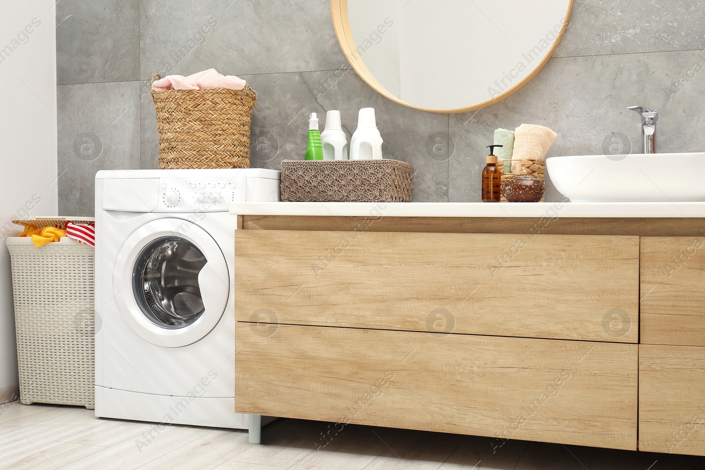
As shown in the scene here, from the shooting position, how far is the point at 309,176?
1.96 m

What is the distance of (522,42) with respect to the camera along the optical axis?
6.72ft

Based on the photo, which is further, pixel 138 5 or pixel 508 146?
pixel 138 5

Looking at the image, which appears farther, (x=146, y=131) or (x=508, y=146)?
(x=146, y=131)

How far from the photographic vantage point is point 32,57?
245cm

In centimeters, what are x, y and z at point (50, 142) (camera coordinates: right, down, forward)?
(-131, -40, 256)

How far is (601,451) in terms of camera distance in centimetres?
178

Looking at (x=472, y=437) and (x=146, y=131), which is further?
(x=146, y=131)

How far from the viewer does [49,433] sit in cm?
190

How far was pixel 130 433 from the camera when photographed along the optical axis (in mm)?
1902

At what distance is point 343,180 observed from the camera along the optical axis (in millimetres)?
1925

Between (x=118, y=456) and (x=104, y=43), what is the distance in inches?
68.3

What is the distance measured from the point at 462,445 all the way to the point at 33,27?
91.8 inches

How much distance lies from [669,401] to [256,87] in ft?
5.87

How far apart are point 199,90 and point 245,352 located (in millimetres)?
949

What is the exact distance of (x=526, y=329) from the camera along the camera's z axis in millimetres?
1500

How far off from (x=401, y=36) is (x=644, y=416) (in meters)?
1.49

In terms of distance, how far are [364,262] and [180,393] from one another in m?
0.81

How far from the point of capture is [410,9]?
2.16 m

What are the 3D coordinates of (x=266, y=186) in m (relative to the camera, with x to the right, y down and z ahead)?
(-0.28, -0.16, 1.92)

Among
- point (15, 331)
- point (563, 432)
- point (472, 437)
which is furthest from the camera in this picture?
point (15, 331)

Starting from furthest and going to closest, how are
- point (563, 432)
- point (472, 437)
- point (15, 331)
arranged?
point (15, 331), point (472, 437), point (563, 432)

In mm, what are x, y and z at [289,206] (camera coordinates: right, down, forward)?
(-179, -81, 1672)
